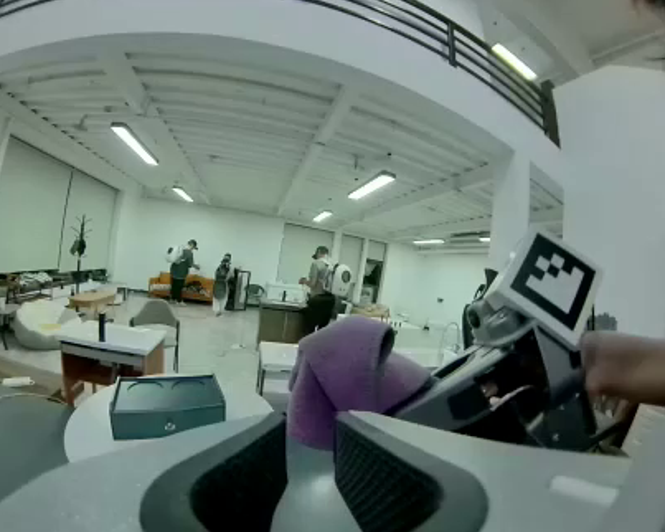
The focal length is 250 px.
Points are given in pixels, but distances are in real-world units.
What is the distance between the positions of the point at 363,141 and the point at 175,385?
117.42 inches

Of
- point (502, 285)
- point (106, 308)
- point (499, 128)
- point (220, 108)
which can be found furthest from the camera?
point (106, 308)

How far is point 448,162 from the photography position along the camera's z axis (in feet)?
9.560

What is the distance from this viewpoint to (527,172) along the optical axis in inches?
74.61

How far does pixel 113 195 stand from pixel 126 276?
1.869 m

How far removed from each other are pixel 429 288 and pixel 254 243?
3821 mm

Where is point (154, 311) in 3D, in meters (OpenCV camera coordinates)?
(-1.854, 0.446, 2.203)

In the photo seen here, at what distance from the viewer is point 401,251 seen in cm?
512.6

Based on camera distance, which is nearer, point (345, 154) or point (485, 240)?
point (345, 154)

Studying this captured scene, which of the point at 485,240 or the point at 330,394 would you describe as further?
the point at 485,240

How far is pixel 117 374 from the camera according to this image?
119.4cm

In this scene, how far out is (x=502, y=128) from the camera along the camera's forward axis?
5.904 feet

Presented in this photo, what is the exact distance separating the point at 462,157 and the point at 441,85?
1.297 meters

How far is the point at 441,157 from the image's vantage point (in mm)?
2838

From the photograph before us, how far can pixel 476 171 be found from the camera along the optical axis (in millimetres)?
2862

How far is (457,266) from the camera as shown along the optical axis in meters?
4.919

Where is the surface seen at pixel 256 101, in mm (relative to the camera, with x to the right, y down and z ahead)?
(-719, -1644, 2197)

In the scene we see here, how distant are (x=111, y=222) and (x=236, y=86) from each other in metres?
4.728

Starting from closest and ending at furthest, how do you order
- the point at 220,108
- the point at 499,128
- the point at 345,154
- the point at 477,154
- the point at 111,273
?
the point at 499,128 → the point at 220,108 → the point at 477,154 → the point at 345,154 → the point at 111,273

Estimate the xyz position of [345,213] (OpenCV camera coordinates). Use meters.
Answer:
(0.271, -1.057, 5.039)

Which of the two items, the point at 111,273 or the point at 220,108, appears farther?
the point at 111,273

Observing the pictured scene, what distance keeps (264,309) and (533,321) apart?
3609mm

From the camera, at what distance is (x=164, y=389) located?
46.0cm
